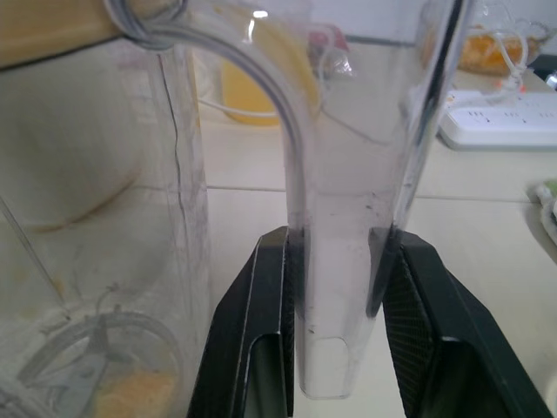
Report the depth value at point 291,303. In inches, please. 2.8
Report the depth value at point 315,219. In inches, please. 2.7
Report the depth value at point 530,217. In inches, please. 11.0
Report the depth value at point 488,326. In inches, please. 2.4
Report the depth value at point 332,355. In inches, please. 3.9
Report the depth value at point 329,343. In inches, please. 3.7
